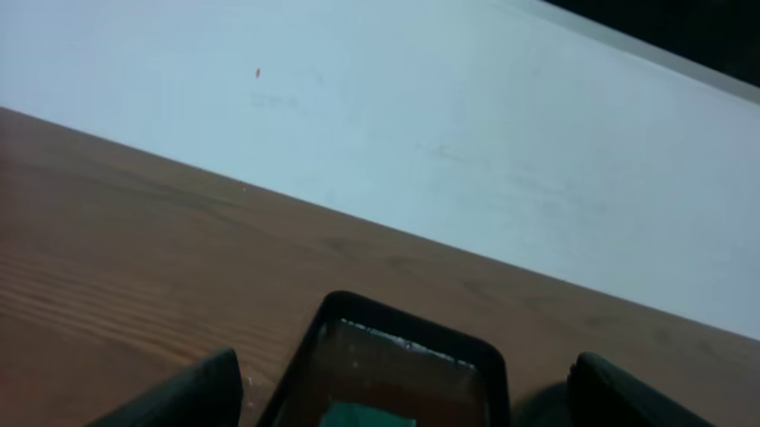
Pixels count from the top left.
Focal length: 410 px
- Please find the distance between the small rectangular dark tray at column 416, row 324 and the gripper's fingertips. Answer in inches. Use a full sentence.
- Measured from the fingertips, the small rectangular dark tray at column 416, row 324 is 12.5 inches away.
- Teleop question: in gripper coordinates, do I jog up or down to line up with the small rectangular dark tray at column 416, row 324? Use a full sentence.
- To aim directly at the small rectangular dark tray at column 416, row 324, the end effector must shift, in its own frame, down.
